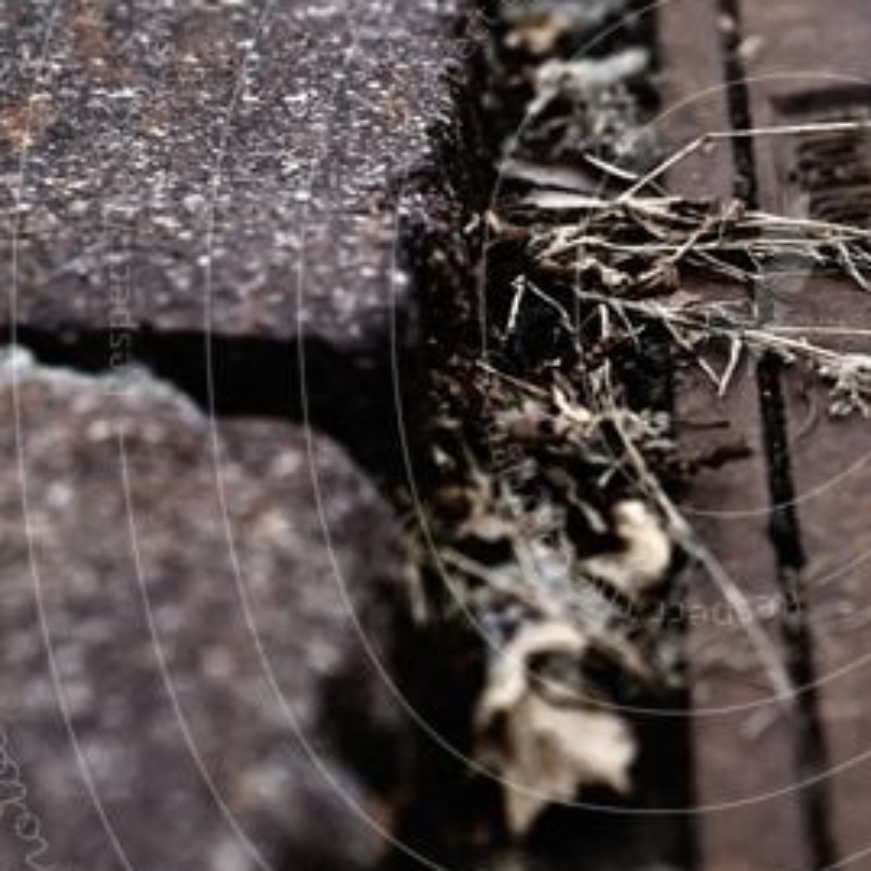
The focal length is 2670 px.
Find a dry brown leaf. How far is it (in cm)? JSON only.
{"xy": [548, 726], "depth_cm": 44.2}
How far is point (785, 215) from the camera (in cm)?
53.7
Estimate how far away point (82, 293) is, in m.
0.473
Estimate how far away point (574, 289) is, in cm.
52.1
